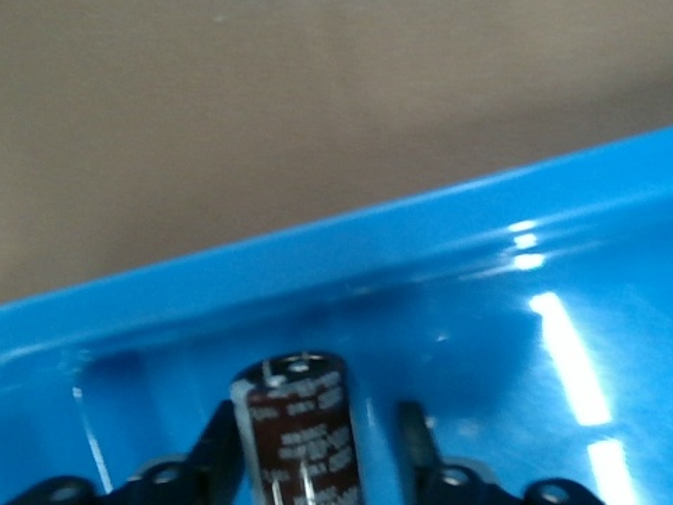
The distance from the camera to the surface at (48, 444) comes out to 6.3 inches.
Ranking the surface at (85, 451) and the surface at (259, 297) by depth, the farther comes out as the surface at (85, 451).
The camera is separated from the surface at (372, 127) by 5.7 inches.
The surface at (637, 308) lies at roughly 5.4 inches from the camera.
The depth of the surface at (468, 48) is 5.4 inches.
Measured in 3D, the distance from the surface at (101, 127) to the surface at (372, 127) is 3.1 inches.
